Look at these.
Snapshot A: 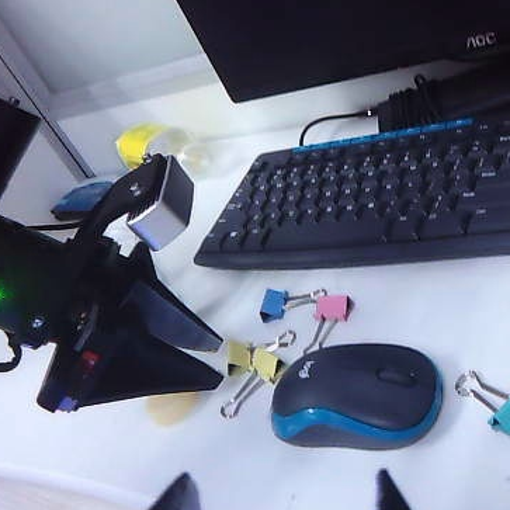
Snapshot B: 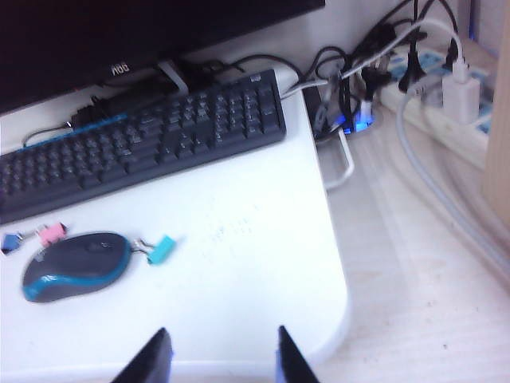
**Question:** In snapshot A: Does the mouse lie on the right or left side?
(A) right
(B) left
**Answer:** (A)

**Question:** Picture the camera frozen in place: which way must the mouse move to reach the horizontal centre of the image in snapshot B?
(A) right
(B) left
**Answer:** (A)

